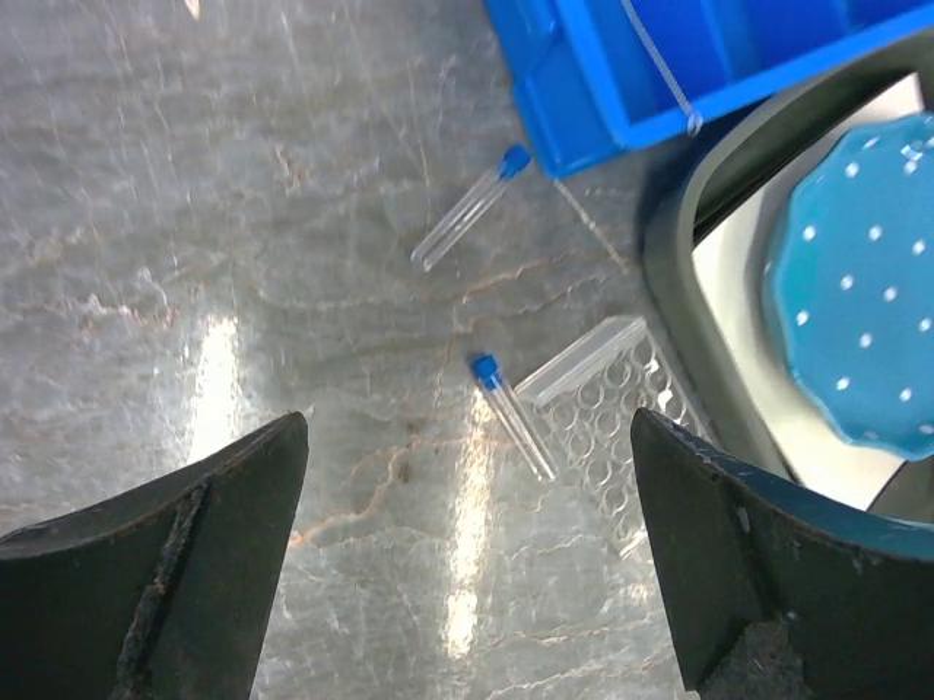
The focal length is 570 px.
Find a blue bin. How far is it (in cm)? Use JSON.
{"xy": [594, 101], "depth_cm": 24.3}
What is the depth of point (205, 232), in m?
0.275
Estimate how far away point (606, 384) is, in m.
0.341
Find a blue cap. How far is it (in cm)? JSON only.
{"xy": [514, 161], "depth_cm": 31.0}
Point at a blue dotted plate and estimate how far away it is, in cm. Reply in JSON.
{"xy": [848, 285], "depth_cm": 33.2}
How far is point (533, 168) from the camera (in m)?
0.323
